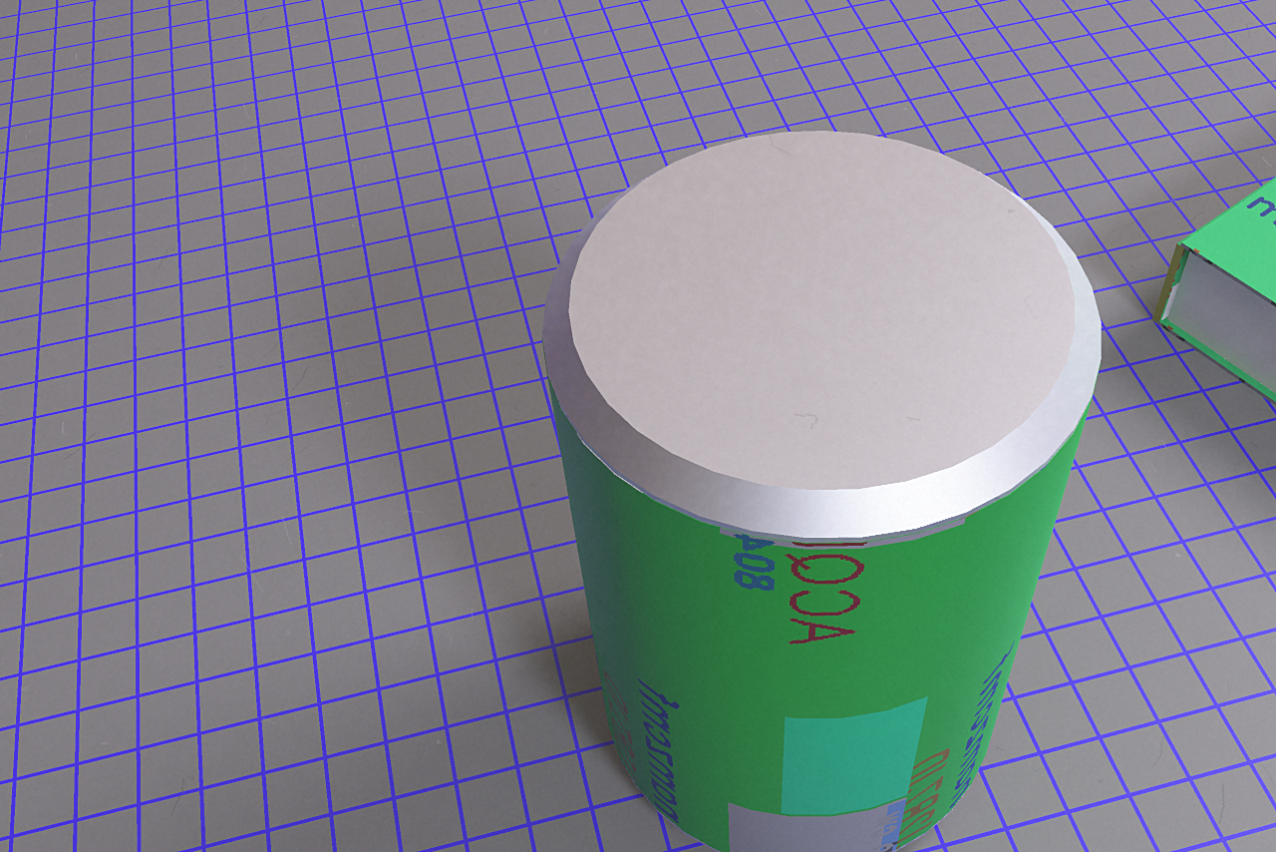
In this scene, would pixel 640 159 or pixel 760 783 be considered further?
pixel 640 159

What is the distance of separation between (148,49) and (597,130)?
0.148 metres

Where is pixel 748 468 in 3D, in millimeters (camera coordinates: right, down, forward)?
(13, 5, 161)

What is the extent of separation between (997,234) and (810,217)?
0.025 meters

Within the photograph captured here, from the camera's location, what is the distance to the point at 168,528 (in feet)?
0.982

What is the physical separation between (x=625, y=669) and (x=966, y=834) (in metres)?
0.077

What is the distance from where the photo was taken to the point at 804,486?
15.9cm

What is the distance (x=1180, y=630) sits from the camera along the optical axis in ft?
0.877

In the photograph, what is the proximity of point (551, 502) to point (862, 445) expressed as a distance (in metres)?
0.143

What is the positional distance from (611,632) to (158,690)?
0.116 m

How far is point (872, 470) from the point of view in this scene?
0.525 ft

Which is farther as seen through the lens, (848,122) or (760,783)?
(848,122)

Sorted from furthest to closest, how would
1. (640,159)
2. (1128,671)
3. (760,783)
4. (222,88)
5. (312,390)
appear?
(222,88) → (640,159) → (312,390) → (1128,671) → (760,783)

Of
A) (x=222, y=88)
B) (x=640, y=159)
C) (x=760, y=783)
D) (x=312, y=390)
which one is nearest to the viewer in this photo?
(x=760, y=783)

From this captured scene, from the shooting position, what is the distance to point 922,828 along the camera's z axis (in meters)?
0.237

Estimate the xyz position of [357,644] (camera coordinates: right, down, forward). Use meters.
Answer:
(-0.057, 0.045, 0.277)

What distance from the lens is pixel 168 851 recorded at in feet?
0.826

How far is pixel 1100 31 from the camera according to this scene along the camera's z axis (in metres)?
0.392

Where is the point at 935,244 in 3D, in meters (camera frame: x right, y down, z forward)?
(0.040, -0.024, 0.183)

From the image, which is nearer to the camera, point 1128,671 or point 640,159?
point 1128,671

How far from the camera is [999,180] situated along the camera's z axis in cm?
35.4

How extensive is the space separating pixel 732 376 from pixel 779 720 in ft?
0.181

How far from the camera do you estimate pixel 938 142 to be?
1.198ft
